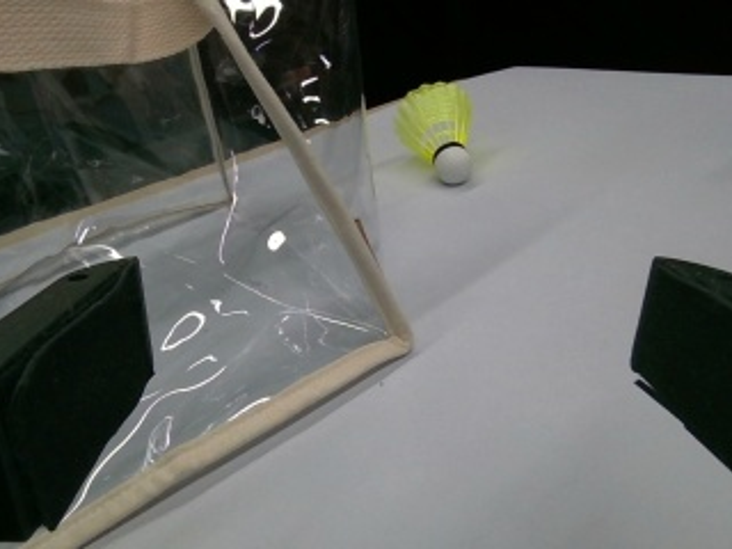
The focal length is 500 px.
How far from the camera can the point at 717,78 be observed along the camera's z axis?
0.515m

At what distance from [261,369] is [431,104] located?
0.257m

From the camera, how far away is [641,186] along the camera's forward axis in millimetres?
329

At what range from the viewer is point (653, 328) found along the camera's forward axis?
7.8 centimetres

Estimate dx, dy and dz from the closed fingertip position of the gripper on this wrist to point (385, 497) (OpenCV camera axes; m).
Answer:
(-0.001, 0.064, 0.046)

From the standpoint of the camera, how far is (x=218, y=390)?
19.5 centimetres

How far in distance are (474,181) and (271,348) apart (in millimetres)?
211

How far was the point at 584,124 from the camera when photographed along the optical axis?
1.458 feet

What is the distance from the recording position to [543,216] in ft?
1.013

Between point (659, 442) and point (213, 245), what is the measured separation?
0.265 m

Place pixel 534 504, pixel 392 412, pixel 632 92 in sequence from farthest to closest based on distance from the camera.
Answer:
pixel 632 92
pixel 392 412
pixel 534 504

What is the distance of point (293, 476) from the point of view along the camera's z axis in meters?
0.170

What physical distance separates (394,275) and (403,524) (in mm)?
142

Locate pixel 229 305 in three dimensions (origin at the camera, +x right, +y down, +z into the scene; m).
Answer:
(-0.073, 0.017, 0.266)

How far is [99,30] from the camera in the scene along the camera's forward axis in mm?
182

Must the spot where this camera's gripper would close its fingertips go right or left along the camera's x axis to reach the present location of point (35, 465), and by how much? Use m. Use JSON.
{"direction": "left", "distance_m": 0.047}

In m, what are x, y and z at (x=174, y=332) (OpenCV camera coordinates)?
(-0.097, 0.030, 0.250)

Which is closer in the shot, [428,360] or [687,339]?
[687,339]

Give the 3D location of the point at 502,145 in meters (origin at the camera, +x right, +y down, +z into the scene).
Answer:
(0.116, -0.110, 0.425)

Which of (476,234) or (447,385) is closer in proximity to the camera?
(447,385)

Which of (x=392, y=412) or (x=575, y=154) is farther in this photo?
(x=575, y=154)

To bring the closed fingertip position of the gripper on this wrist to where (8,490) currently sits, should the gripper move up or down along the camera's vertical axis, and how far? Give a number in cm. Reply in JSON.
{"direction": "down", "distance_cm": 1.7}

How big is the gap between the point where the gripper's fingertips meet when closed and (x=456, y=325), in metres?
0.121

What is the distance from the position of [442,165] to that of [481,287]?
0.136m

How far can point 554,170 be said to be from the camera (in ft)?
1.208

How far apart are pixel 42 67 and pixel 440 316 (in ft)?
0.601

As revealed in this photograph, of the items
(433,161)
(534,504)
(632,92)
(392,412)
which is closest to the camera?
(534,504)
